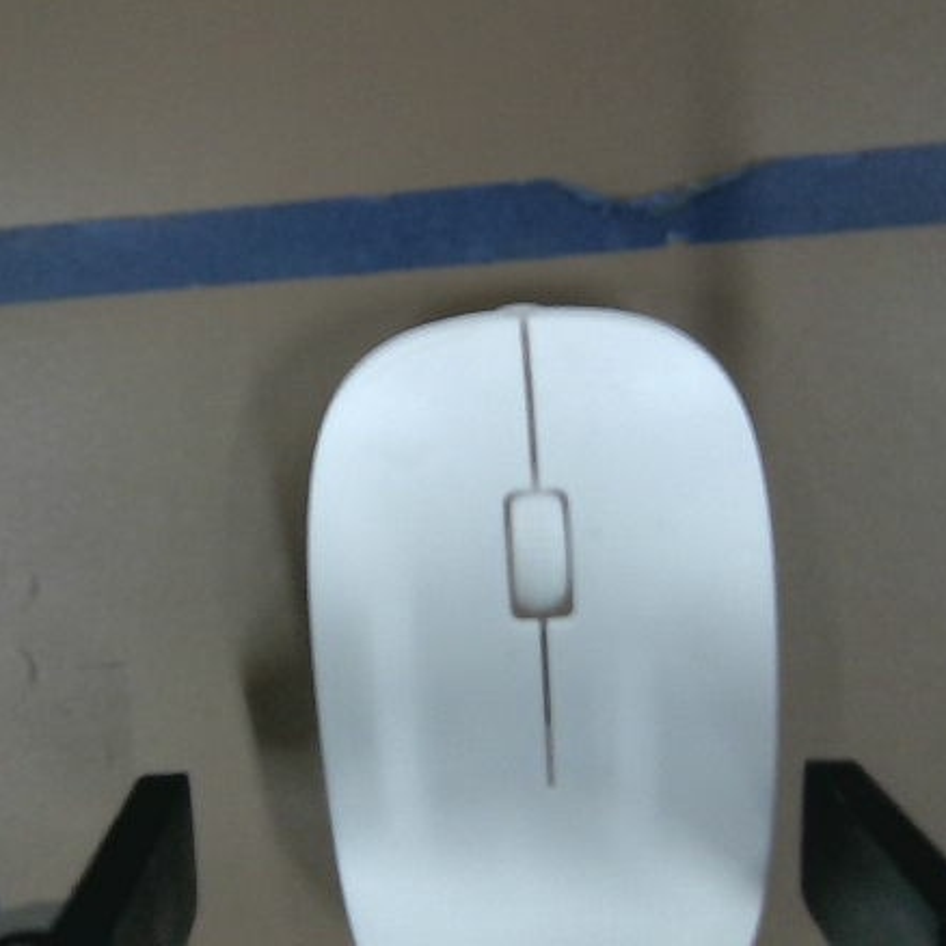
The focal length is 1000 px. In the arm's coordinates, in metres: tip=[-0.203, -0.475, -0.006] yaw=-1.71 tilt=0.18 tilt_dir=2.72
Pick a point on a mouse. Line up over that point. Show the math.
Mouse: at (545, 588)
Where the gripper would land: (493, 796)
Error right in the image ≈ 0.005 m
Error up in the image ≈ 0.049 m
Image right, in the arm's axes = (cos(yaw), sin(yaw)) = (cos(-1.71), sin(-1.71)) = (-0.139, -0.990)
Image up, in the arm's axes = (-sin(yaw), cos(yaw)) = (0.990, -0.139)
Move = error right · image right + error up · image up = 0.005 · (-0.139, -0.990) + 0.049 · (0.990, -0.139) = (0.048, -0.012) m
New position = tip + move = (-0.203, -0.475) + (0.048, -0.012) = (-0.155, -0.487) m
Distance to move = √(0.048² + (-0.012)²) = 0.049 m
Lined up before moving (within 0.02 m)? 0.049 ≥ 0.02, so no
